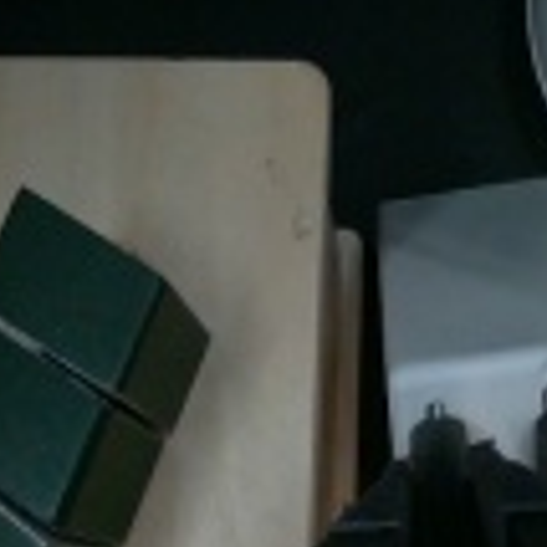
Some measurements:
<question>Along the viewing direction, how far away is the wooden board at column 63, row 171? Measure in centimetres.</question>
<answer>The estimated depth of the wooden board at column 63, row 171 from the camera is 21.5 centimetres.</answer>
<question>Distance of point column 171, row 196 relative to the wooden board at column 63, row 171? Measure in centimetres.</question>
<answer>distance from the wooden board at column 63, row 171 to point column 171, row 196 is roughly 2.8 centimetres</answer>
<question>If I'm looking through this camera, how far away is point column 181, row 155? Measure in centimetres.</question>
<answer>Point column 181, row 155 has a depth from the camera of 20.9 centimetres.</answer>
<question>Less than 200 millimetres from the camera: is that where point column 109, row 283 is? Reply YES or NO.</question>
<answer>YES</answer>
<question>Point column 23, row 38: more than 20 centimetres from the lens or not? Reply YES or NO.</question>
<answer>YES</answer>
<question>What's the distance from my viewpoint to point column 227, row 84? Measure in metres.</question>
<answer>Relative to the camera, point column 227, row 84 sits at a depth of 0.211 metres.</answer>
